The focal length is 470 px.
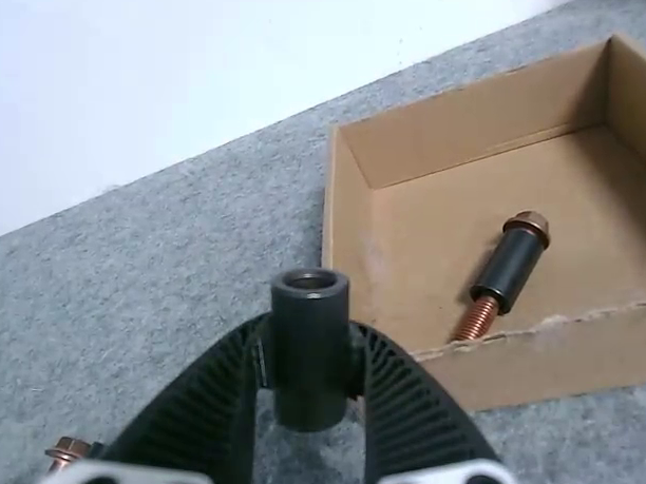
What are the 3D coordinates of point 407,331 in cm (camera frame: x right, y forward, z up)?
(3.7, 20.7, -3.9)

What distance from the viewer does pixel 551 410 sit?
162mm

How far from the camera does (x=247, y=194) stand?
346 mm

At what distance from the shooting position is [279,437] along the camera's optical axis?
0.195m

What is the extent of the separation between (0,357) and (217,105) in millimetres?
242

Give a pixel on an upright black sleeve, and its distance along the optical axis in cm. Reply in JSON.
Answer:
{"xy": [308, 301], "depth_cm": 11.0}

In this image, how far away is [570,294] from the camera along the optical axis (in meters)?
0.189

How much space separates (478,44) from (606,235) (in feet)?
0.774

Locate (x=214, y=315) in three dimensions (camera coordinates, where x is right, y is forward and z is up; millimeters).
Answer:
(-60, 265, -41)

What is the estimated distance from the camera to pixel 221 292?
277mm

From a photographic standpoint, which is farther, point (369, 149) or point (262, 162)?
point (262, 162)

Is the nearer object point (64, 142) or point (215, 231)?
point (215, 231)

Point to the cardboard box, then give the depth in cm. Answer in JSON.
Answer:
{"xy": [430, 143], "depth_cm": 26.5}

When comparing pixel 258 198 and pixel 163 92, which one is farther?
pixel 163 92

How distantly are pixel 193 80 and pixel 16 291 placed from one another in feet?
0.700

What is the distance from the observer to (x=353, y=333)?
0.122 m

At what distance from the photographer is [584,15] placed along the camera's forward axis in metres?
0.352

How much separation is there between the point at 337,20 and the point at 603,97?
0.682 ft

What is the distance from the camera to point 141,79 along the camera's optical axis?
38.4 centimetres
